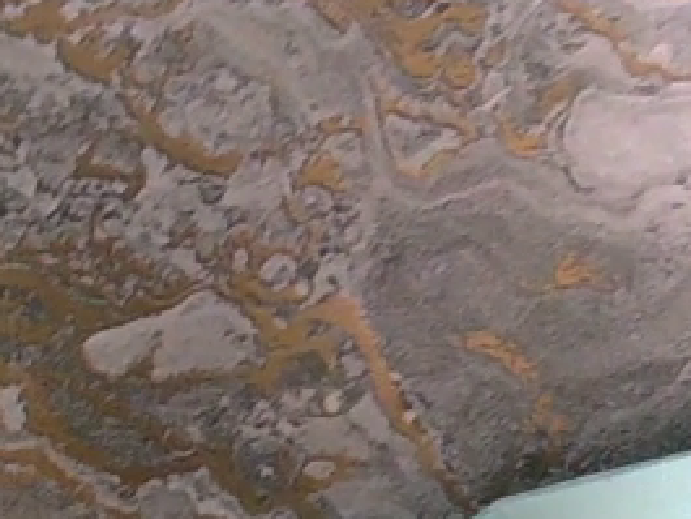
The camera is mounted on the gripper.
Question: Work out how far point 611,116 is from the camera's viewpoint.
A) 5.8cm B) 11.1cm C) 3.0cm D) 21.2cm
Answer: B

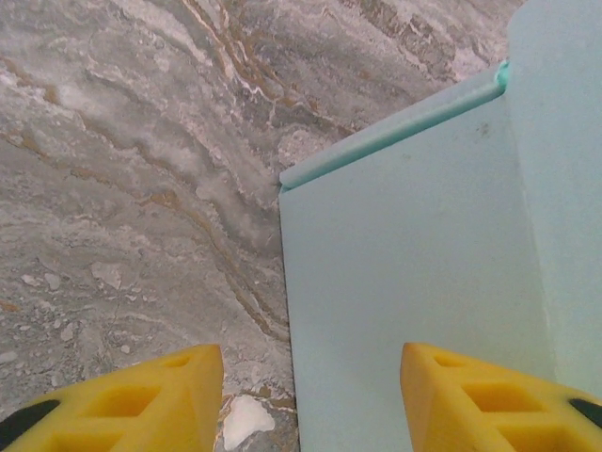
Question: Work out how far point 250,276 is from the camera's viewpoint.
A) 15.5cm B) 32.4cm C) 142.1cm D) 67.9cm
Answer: A

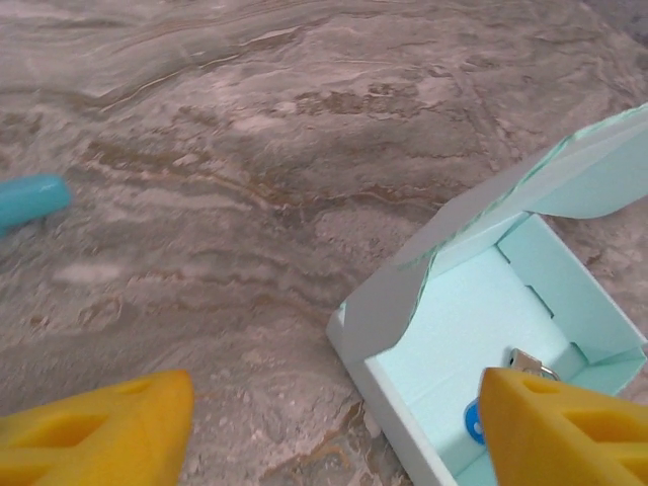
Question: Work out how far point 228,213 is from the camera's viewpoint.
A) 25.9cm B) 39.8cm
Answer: A

